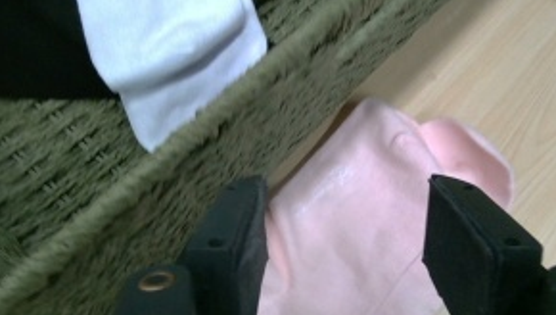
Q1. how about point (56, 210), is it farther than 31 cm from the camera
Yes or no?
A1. no

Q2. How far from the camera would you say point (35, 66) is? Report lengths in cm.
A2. 22.7 cm

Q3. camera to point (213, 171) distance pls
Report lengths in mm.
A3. 147 mm

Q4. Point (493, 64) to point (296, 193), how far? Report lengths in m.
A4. 0.164 m

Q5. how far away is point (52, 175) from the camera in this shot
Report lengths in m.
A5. 0.219 m

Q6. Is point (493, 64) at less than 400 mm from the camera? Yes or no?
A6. yes

